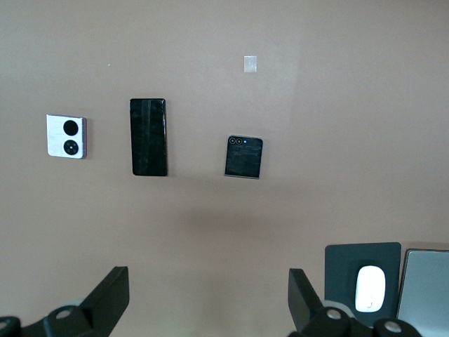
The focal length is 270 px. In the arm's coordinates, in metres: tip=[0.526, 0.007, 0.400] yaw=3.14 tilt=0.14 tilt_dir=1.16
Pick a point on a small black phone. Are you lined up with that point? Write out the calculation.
Small black phone: at (243, 156)
Spot straight below the gripper: (232, 159)
Error right in the image: about 0.023 m
Error up in the image: about 0.006 m
Image right, in the arm's axes = (cos(yaw), sin(yaw)) = (cos(3.14), sin(3.14)) = (-1.000, 0.002)
Image up, in the arm's axes = (-sin(yaw), cos(yaw)) = (-0.002, -1.000)
Move = error right * image right + error up * image up = 0.023 * (-1.000, 0.002) + 0.006 * (-0.002, -1.000) = (-0.023, -0.006) m
New position = tip + move = (0.526, 0.007) + (-0.023, -0.006) = (0.503, 0.001) m
Distance to move = sqrt((-0.023)^2 + (-0.006)^2) = 0.024 m
Lined up (within 0.02 m)? 0.024 >= 0.02, so no
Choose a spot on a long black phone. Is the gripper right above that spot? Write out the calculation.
Long black phone: at (147, 137)
Spot straight below the gripper: (232, 159)
Error right in the image: about -0.172 m
Error up in the image: about 0.050 m
Image right, in the arm's axes = (cos(yaw), sin(yaw)) = (cos(3.14), sin(3.14)) = (-1.000, 0.002)
Image up, in the arm's axes = (-sin(yaw), cos(yaw)) = (-0.002, -1.000)
Move = error right * image right + error up * image up = -0.172 * (-1.000, 0.002) + 0.050 * (-0.002, -1.000) = (0.172, -0.050) m
New position = tip + move = (0.526, 0.007) + (0.172, -0.050) = (0.698, -0.043) m
Distance to move = sqrt(0.172^2 + (-0.050)^2) = 0.179 m
Lined up (within 0.02 m)? 0.179 >= 0.02, so no
